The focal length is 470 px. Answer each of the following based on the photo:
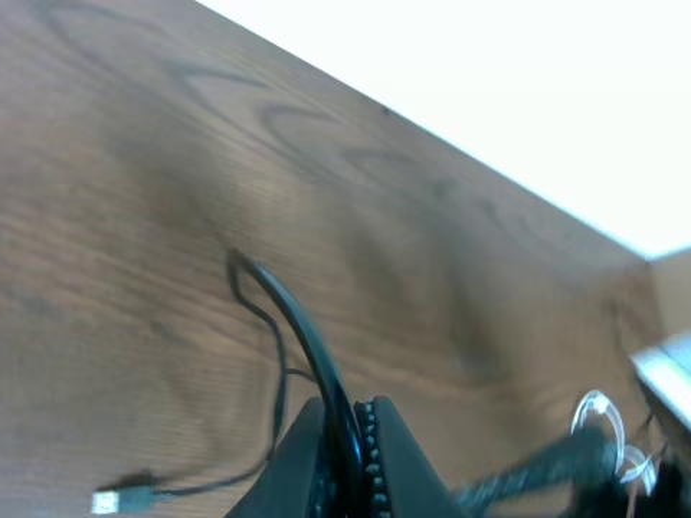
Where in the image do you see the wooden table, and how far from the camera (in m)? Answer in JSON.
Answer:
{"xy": [59, 173], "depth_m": 0.346}

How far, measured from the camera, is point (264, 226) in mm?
430

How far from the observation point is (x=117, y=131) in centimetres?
38.2

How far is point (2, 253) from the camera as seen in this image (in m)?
0.31

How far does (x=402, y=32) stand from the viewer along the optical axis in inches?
19.49

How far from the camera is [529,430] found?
0.54 metres

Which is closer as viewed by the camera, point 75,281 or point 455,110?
point 75,281

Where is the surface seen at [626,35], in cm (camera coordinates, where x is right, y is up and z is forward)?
(29.8, 23.7, 48.8)

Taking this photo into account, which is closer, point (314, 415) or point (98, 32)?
point (314, 415)

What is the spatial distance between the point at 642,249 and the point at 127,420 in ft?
2.97

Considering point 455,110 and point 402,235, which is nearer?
point 402,235

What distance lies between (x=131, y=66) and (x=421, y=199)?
33.5cm

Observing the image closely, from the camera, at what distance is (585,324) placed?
26.84 inches

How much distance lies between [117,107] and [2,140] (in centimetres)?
9.0

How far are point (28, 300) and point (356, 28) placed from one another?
15.60 inches

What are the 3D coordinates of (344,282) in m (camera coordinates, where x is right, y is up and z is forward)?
(-0.001, -0.023, 0.460)

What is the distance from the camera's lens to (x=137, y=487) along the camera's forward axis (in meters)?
0.31

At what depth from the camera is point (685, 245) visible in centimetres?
83.9
